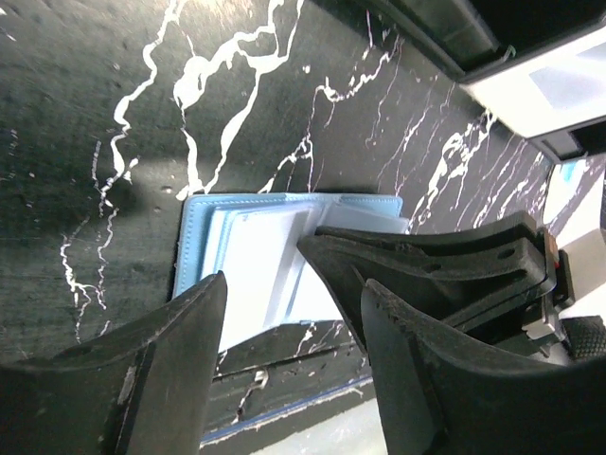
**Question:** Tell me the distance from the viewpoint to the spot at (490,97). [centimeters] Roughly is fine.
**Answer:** 22 cm

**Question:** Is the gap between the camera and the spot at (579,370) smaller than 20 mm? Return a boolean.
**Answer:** false

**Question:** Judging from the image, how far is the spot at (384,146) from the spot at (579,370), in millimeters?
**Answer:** 218 mm

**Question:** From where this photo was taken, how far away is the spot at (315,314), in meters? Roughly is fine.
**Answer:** 0.28 m

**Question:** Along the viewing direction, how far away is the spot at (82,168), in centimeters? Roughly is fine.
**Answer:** 14 cm

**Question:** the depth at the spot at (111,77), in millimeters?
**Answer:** 130 mm

